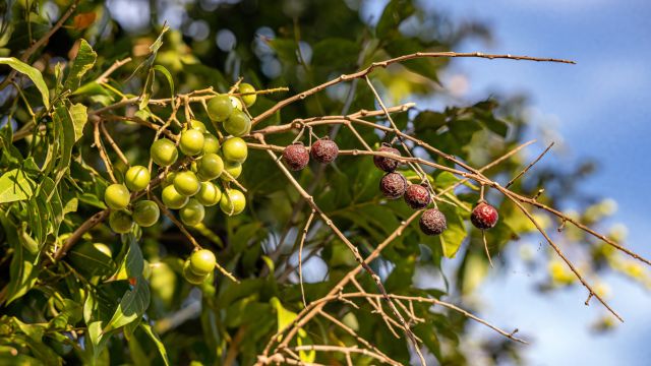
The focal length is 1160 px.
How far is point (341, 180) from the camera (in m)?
1.09
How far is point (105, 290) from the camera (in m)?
0.94
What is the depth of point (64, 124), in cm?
80.8
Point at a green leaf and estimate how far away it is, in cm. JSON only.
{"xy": [130, 306], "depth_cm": 84.7}
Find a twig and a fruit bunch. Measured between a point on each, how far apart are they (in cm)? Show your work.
Twig: pixel (529, 166), depth: about 82.5 cm
Fruit bunch: pixel (189, 175), depth: about 80.3 cm
Offset in the image plane: about 23.8 cm
Depth offset = 82.5 - 80.3 = 2.2 cm
Total distance = sqrt(offset in the image plane^2 + depth offset^2) = sqrt(23.8^2 + 2.2^2) = 23.9 cm
